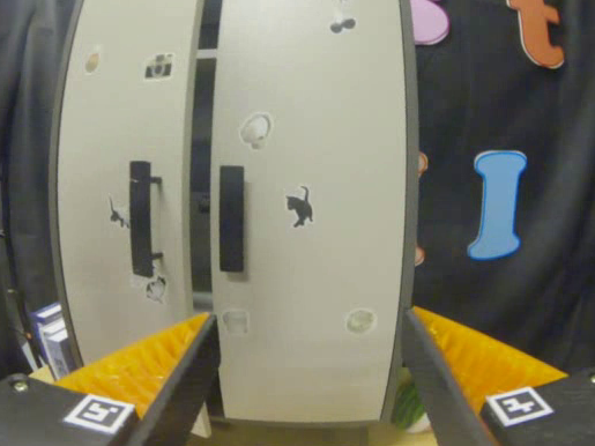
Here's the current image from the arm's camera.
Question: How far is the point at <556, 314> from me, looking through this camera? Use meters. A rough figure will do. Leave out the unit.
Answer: 0.91

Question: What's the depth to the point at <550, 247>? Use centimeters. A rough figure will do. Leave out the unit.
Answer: 85

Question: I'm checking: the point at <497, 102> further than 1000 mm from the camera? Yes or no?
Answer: No.

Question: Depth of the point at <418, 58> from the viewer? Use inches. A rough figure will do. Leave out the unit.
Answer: 30

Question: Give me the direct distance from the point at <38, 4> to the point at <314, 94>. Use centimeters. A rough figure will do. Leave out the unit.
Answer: 100

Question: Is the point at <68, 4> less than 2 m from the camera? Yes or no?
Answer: Yes.

